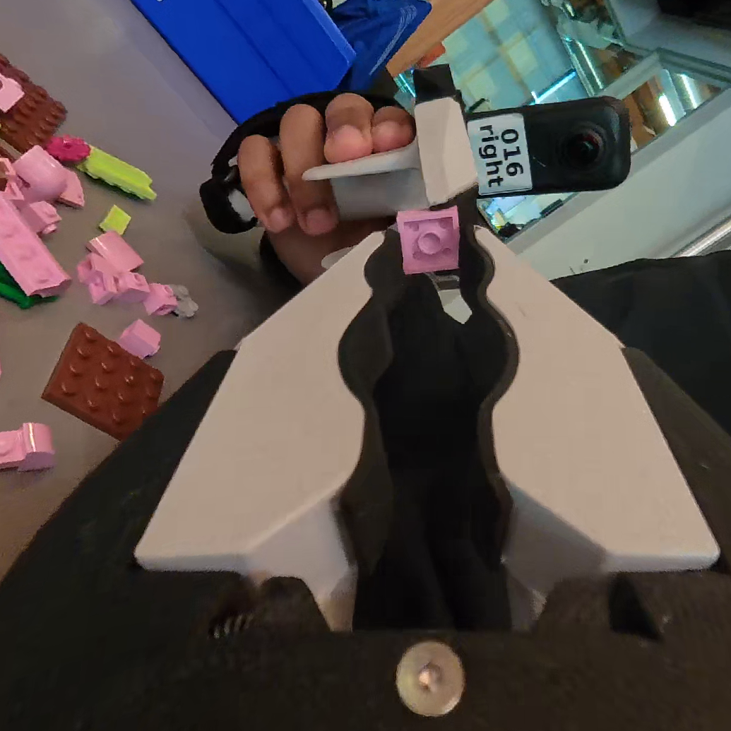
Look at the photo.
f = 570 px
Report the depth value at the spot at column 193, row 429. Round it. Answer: 0.09 meters
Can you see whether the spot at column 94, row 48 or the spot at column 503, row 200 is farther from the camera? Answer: The spot at column 503, row 200
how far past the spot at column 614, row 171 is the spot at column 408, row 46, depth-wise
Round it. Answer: 2.32 meters
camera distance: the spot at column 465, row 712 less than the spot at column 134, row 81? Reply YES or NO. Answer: YES
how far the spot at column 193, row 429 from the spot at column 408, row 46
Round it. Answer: 2.96 meters
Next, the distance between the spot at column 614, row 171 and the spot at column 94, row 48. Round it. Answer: 0.29 meters
